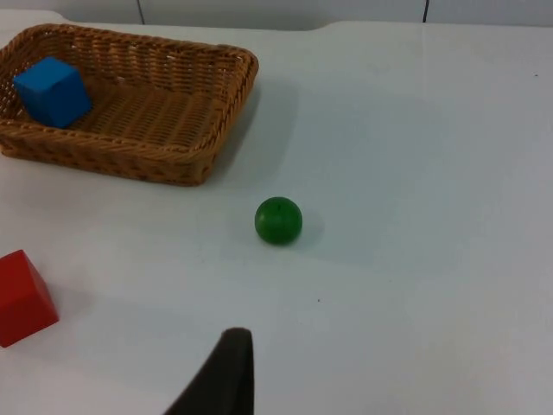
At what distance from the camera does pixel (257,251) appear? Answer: About 47.5 cm
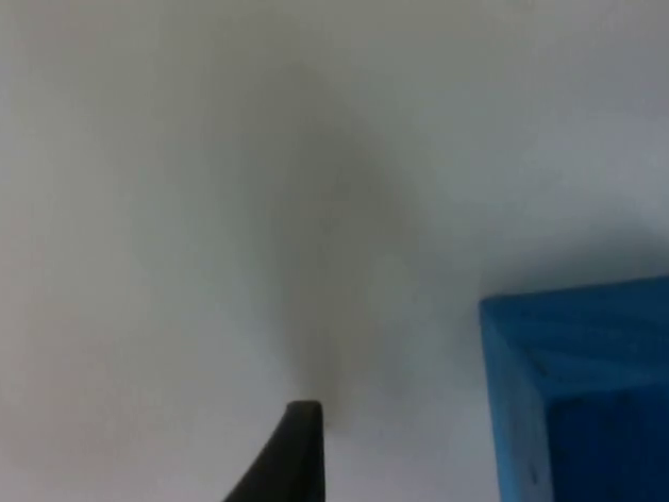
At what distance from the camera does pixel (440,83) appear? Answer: About 12.0 cm
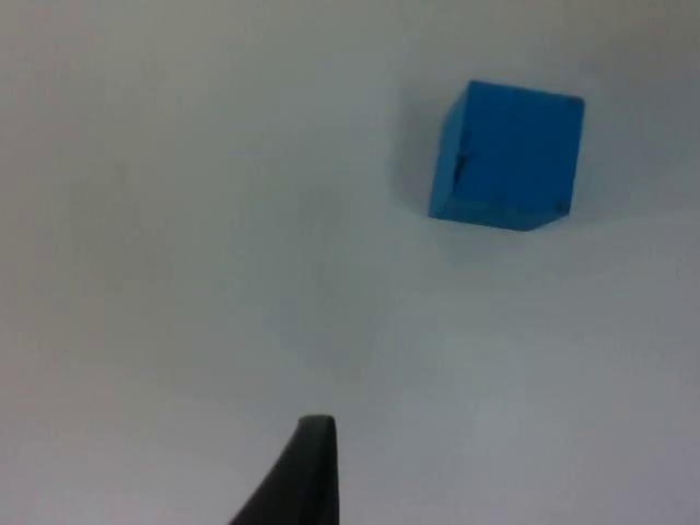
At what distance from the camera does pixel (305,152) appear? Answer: About 31.7 cm
